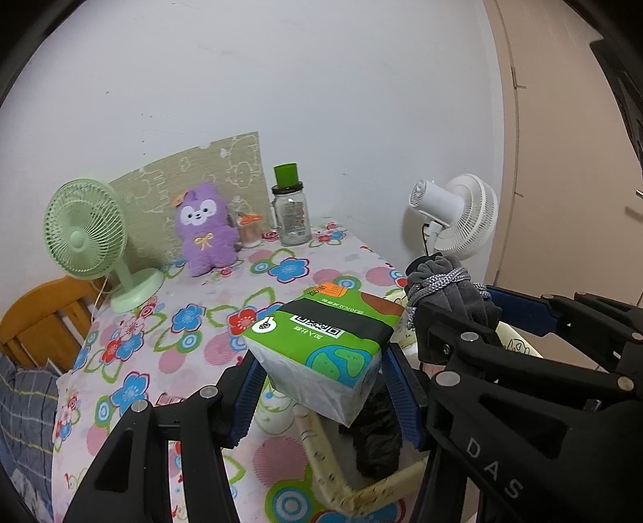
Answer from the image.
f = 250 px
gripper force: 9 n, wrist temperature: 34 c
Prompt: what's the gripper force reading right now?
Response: the gripper force is 9 n.

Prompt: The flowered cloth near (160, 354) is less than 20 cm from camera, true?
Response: nope

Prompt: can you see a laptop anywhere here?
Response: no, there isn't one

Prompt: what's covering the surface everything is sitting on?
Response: it's covered with a white cloth printed with colorful flowers and dots.

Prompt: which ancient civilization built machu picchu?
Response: machu picchu was built by the inca.

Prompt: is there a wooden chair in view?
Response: yes, on the left

